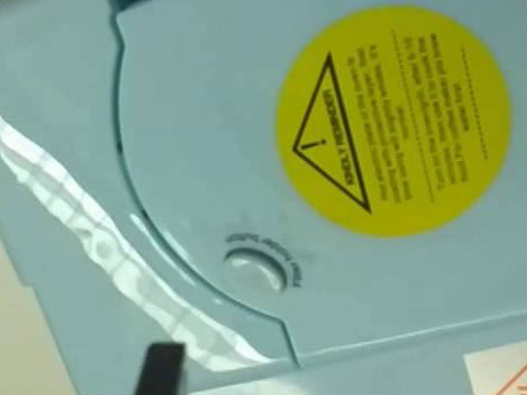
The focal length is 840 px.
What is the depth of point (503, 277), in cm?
24.9
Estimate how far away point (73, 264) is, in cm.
26.9
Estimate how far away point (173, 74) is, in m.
0.243
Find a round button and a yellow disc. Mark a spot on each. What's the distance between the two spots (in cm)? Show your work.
Round button: pixel (256, 271), depth: about 25.8 cm
Yellow disc: pixel (392, 99), depth: about 23.6 cm
Gap across the image: about 6.2 cm
Depth gap = 25.8 - 23.6 = 2.2 cm
Distance = sqrt(gap across the image^2 + depth gap^2) = sqrt(6.2^2 + 2.2^2) = 6.6 cm
